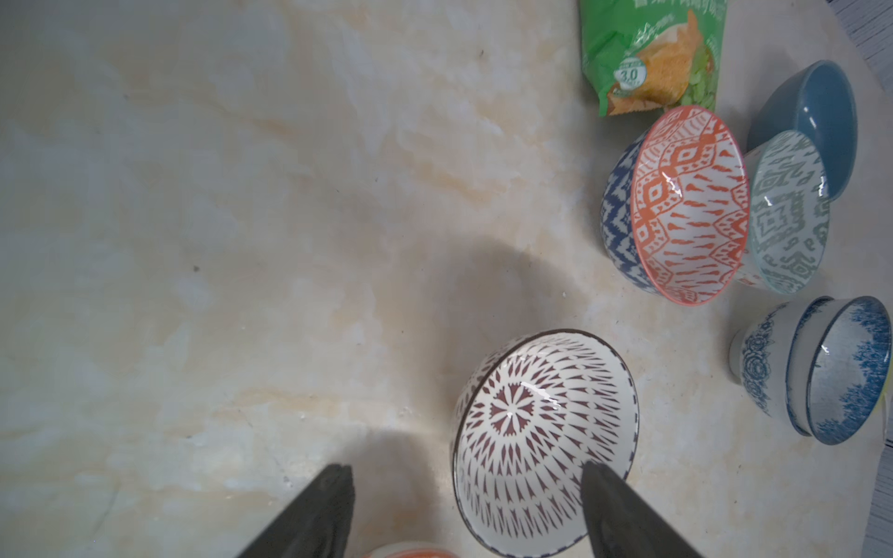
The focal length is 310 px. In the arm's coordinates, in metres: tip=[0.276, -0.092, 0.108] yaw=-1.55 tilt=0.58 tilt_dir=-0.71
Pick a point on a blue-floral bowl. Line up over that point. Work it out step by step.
Blue-floral bowl: pixel (618, 241)
Going straight down, the gripper lands at: (387, 374)
Gap right in the picture ≈ 0.135 m
Gap up in the picture ≈ 0.074 m
Picture right, in the arm's axes = (cos(yaw), sin(yaw)) = (cos(-1.55), sin(-1.55)) = (0.021, -1.000)
Picture up, in the arm's axes = (-sin(yaw), cos(yaw)) = (1.000, 0.021)
Move = gap right * picture right + gap up * picture up = 0.135 * (0.021, -1.000) + 0.074 * (1.000, 0.021) = (0.077, -0.133) m
Target = tip + move = (0.276, -0.092) + (0.077, -0.133) = (0.353, -0.225) m
Length of the move = sqrt(0.077^2 + (-0.133)^2) = 0.154 m
Lined up already (within 0.02 m)? 0.154 >= 0.02, so no
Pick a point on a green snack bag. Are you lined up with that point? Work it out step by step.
Green snack bag: pixel (652, 43)
Going straight down, the gripper lands at: (387, 374)
Gap right in the picture ≈ 0.159 m
Gap up in the picture ≈ 0.191 m
Picture right, in the arm's axes = (cos(yaw), sin(yaw)) = (cos(-1.55), sin(-1.55)) = (0.021, -1.000)
Picture up, in the arm's axes = (-sin(yaw), cos(yaw)) = (1.000, 0.021)
Move = gap right * picture right + gap up * picture up = 0.159 * (0.021, -1.000) + 0.191 * (1.000, 0.021) = (0.194, -0.155) m
Target = tip + move = (0.276, -0.092) + (0.194, -0.155) = (0.470, -0.247) m
Length of the move = sqrt(0.194^2 + (-0.155)^2) = 0.248 m
Lined up (within 0.02 m)? 0.248 >= 0.02, so no
